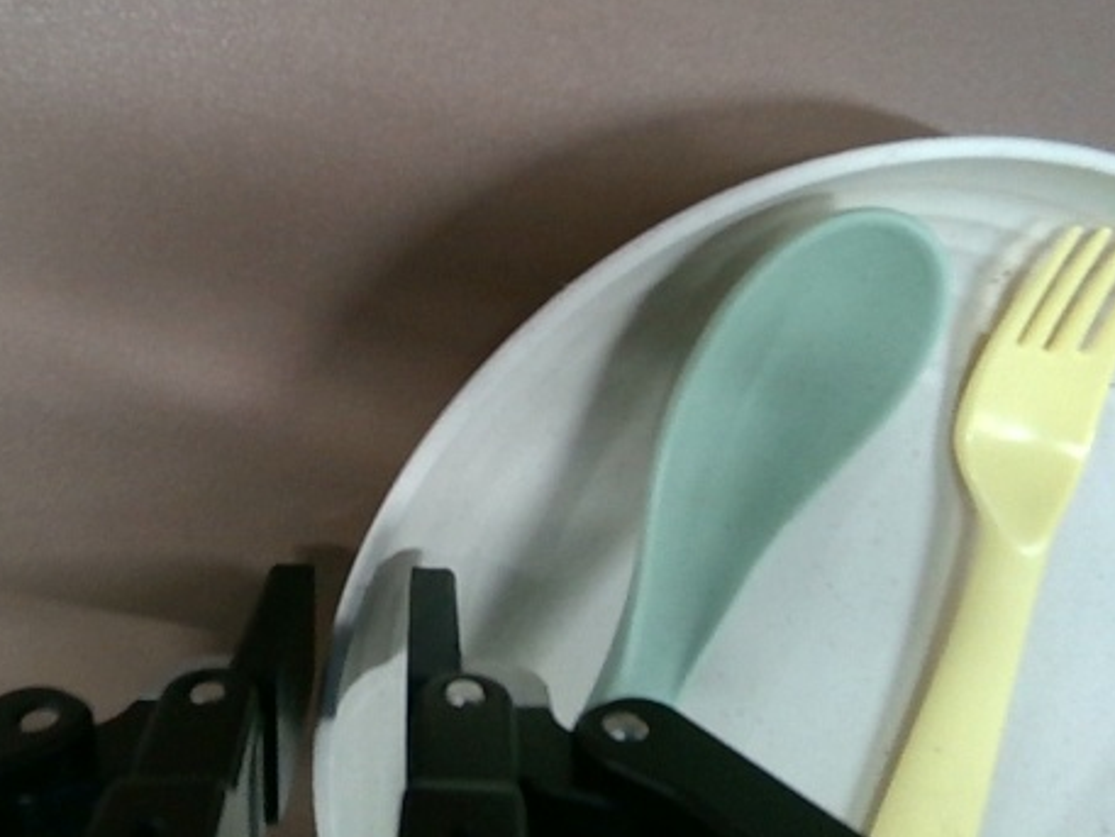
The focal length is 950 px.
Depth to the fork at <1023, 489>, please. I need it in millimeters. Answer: The camera is 174 millimeters from the fork at <1023, 489>.
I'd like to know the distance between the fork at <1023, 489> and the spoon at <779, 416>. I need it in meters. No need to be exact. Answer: roughly 0.05 meters
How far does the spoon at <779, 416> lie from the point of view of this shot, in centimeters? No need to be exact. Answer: Approximately 16 centimeters.
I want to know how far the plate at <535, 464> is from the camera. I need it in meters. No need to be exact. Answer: It's roughly 0.17 meters from the lens.
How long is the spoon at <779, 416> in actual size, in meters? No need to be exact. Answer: I'd say 0.08 meters.
